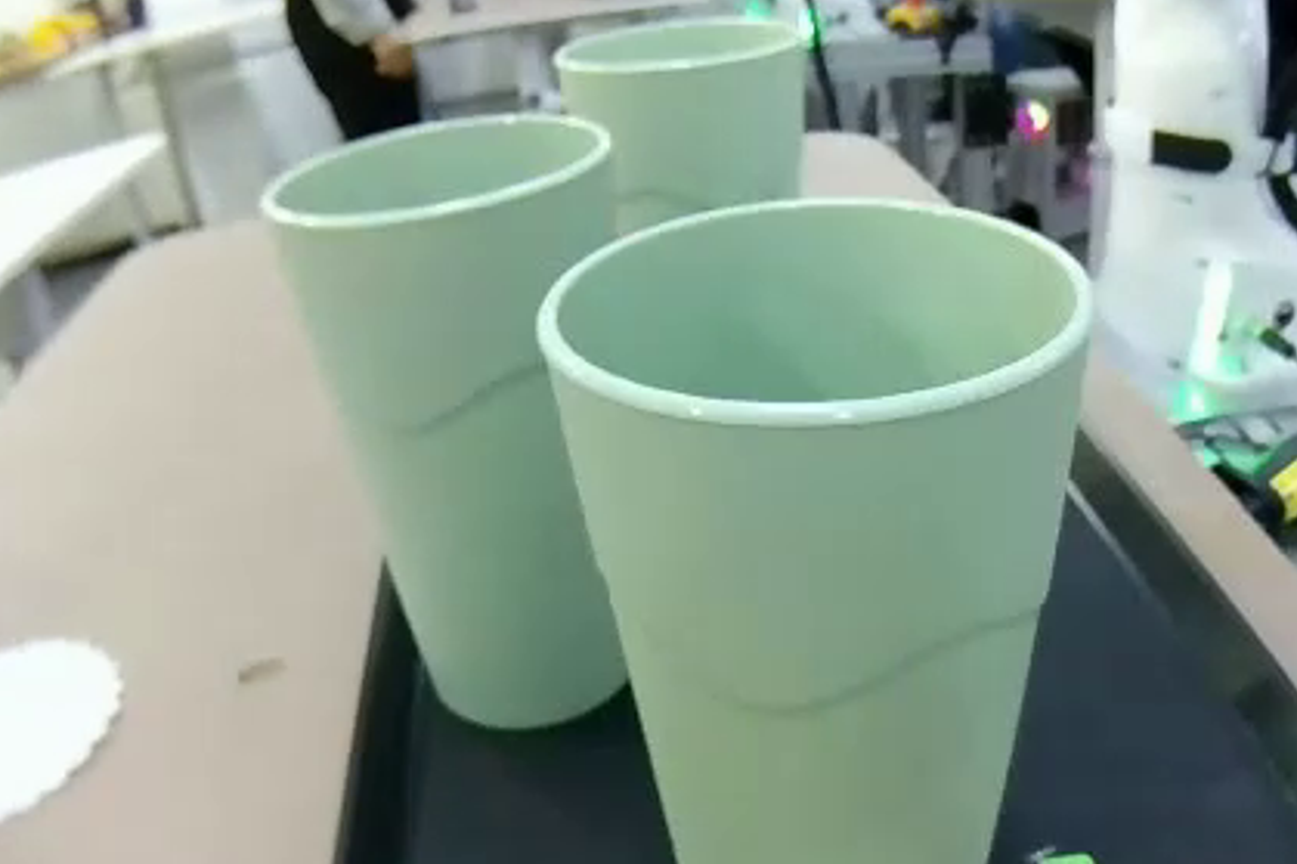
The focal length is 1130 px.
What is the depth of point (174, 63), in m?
3.285
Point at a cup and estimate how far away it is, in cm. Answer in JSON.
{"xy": [821, 766], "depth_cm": 17.6}
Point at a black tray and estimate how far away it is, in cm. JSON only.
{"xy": [1171, 760], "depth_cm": 28.2}
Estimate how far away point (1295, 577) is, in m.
0.341
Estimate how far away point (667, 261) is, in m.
0.199
